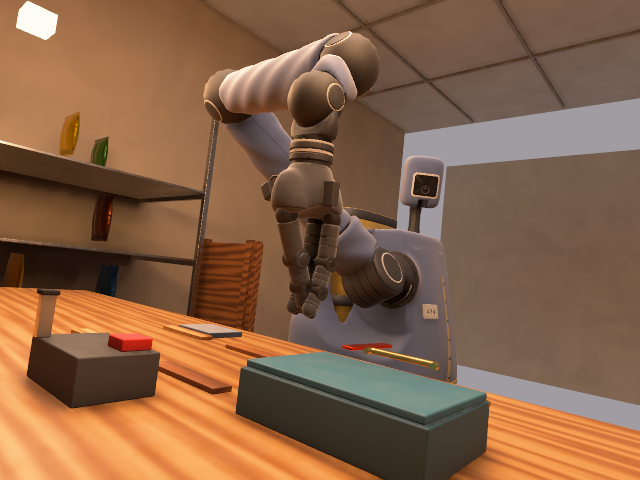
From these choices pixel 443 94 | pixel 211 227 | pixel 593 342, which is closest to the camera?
pixel 211 227

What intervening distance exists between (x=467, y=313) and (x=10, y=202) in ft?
18.65

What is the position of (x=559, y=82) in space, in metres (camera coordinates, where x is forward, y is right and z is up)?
(3.792, 2.091, 1.375)

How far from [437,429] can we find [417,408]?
0.02 m

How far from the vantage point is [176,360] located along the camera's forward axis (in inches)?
26.98

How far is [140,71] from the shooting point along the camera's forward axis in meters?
2.83

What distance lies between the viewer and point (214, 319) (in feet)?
7.63

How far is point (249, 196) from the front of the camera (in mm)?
3541

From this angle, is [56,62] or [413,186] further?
[56,62]

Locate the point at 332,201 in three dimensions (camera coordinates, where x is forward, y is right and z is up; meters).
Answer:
(0.553, 0.016, 0.049)

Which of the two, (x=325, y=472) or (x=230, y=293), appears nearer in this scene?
(x=325, y=472)

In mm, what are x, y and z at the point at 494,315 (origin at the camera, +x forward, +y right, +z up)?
(6091, 2448, -1059)

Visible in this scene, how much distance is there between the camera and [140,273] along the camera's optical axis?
9.389 feet

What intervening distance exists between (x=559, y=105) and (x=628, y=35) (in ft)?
4.14

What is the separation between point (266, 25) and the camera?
3.39 meters

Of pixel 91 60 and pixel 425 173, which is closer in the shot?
pixel 425 173

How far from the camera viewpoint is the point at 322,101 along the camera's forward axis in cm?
55.4

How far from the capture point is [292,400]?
41.7 cm

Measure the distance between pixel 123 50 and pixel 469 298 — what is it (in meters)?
5.38

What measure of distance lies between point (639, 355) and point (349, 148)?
4091mm

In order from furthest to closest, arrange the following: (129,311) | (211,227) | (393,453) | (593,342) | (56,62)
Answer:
1. (593,342)
2. (211,227)
3. (56,62)
4. (129,311)
5. (393,453)

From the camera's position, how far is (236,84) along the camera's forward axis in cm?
84.2

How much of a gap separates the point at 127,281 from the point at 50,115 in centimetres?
106.7
